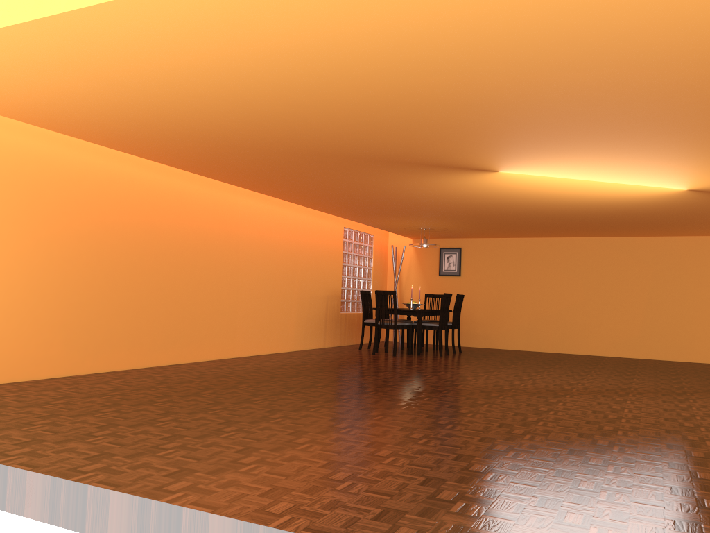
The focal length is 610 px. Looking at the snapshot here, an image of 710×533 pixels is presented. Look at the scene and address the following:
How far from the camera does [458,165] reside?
4658 mm

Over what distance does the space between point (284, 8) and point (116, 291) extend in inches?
141

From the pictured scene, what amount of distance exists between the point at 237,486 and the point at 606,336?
306 inches

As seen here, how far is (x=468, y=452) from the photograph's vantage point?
9.11ft

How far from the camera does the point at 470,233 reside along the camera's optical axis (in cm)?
910

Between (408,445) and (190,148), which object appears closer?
(408,445)

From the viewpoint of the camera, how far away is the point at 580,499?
216 cm

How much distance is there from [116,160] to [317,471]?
3695mm

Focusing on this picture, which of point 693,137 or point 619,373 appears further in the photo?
point 619,373

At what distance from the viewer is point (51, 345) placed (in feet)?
15.0

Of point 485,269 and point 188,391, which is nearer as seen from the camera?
point 188,391

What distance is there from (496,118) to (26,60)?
2393 millimetres

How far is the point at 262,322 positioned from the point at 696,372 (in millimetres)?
4955

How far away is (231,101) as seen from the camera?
3.33 meters

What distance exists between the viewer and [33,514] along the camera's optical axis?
223 cm

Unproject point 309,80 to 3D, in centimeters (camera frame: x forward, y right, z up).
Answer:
(296, -22, 89)

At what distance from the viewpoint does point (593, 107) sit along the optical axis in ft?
10.5

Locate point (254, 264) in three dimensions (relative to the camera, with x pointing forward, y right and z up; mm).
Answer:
(6900, -1132, 27)

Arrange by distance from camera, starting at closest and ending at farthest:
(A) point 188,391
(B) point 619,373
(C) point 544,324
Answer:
(A) point 188,391, (B) point 619,373, (C) point 544,324

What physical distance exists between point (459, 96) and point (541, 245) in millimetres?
6608

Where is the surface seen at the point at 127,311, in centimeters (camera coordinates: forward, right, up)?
(524, -194, -38)

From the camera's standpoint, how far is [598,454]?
2832 millimetres

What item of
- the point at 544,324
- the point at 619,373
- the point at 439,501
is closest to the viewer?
the point at 439,501
